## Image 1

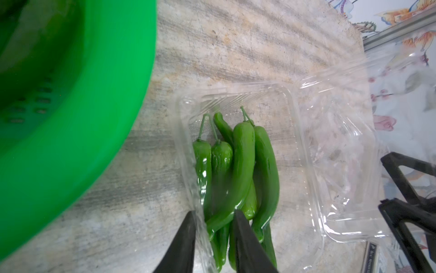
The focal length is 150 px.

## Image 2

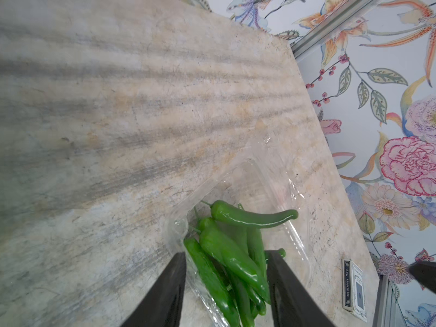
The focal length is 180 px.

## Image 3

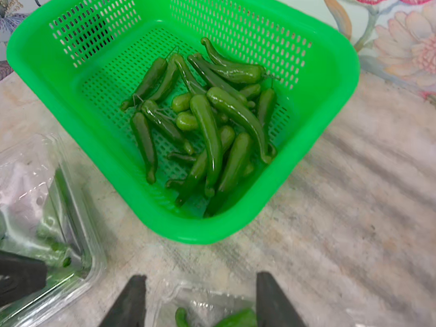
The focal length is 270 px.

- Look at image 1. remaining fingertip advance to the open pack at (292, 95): 0.190 m
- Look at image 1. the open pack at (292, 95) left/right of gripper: Right
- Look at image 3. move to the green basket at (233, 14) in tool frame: Right: 0.040 m, up: 0.064 m, forward: 0.328 m
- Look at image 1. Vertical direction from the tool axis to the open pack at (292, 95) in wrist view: Up
